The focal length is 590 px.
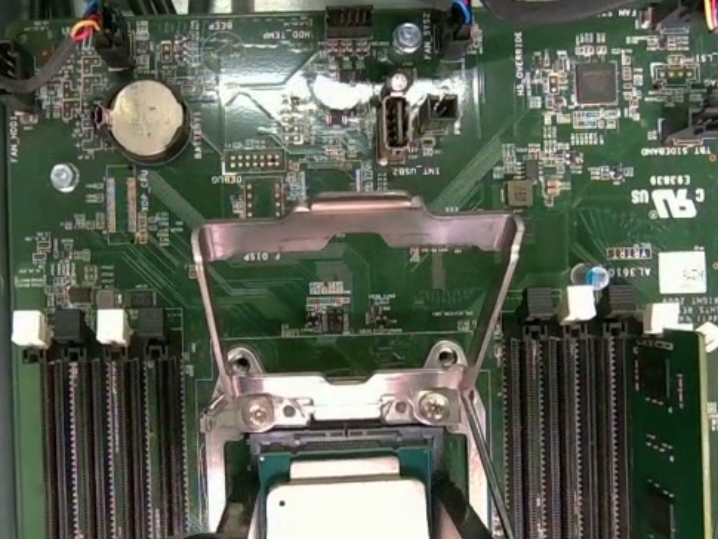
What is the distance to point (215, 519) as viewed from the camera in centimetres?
15.4

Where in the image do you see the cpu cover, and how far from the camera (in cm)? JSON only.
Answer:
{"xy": [359, 219], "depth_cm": 9.7}

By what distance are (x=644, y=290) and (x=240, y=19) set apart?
0.134 m

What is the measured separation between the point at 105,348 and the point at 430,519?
93 mm

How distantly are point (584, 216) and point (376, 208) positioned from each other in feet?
0.306

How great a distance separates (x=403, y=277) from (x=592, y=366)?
56mm

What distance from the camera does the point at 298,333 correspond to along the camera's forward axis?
158mm

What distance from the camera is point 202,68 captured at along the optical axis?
0.523 feet

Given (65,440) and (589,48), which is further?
(589,48)

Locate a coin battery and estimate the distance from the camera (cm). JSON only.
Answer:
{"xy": [148, 120], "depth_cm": 15.2}

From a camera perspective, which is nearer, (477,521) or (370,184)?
(477,521)

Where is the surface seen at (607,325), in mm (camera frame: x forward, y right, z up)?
(152, 62, -14)

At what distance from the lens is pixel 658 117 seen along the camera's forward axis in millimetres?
170

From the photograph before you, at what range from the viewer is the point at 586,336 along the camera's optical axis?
0.510 feet

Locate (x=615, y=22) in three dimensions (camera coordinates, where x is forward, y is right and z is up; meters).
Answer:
(0.170, 0.071, 0.068)

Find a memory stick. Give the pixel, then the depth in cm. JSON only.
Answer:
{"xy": [668, 444], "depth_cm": 14.5}

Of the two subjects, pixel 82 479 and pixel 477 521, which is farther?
pixel 82 479

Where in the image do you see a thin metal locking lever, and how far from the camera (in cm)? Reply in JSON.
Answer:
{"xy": [487, 465], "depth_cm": 15.2}

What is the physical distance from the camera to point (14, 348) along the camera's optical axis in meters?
0.150

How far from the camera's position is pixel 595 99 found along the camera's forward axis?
0.168 m

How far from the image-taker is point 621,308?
14.8 centimetres
